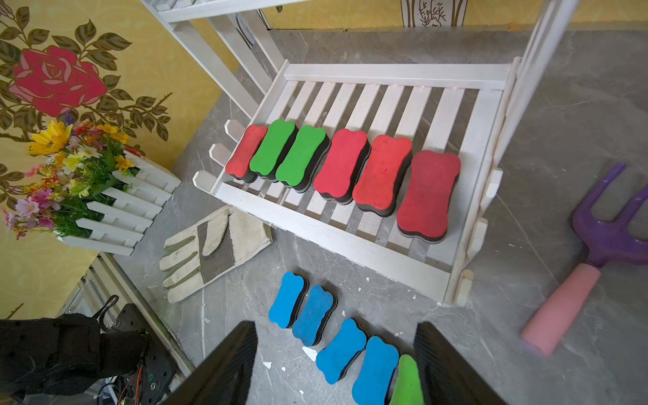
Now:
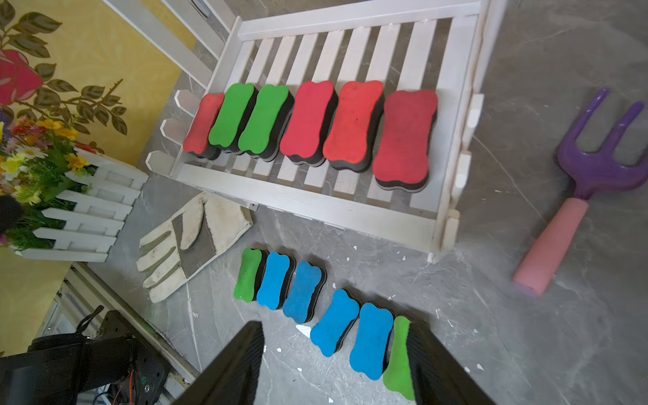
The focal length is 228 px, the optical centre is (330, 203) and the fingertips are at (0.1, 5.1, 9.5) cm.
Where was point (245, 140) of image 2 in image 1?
[282, 172]
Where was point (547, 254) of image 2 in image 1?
[557, 316]
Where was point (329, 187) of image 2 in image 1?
[353, 226]
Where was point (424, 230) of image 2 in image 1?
[438, 281]
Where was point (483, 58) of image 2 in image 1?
[505, 134]
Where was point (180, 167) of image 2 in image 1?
[219, 185]
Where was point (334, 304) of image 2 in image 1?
[342, 332]
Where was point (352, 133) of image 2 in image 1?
[380, 182]
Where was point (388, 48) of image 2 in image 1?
[418, 106]
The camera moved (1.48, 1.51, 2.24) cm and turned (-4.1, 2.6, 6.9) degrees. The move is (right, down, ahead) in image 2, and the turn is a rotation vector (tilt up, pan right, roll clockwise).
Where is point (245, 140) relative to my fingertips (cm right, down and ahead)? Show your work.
Same point in image 1: (282, 172)
Lens distortion: small, but non-square pixels can throw off triangulation
Depth ≈ 22.8 cm
Right of the camera ≈ -8.5 cm
Down from the camera ≈ -5.9 cm
Offset = (right, down, depth) − fingertips = (-8.5, -5.9, 22.8) − (0.1, 5.1, 9.5) = (-8.6, -11.0, 13.3) cm
Between the fingers? no
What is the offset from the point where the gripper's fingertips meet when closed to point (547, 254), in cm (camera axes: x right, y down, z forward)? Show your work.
Same point in image 1: (557, 316)
Lens distortion: small, but non-square pixels can throw off triangulation
Depth ≈ 22.5 cm
Right of the camera ≈ 21.4 cm
Down from the camera ≈ 4.7 cm
Offset = (right, down, depth) − fingertips = (21.4, 4.7, 22.5) − (0.1, 5.1, 9.5) = (21.3, -0.4, 13.0) cm
Between the fingers? no
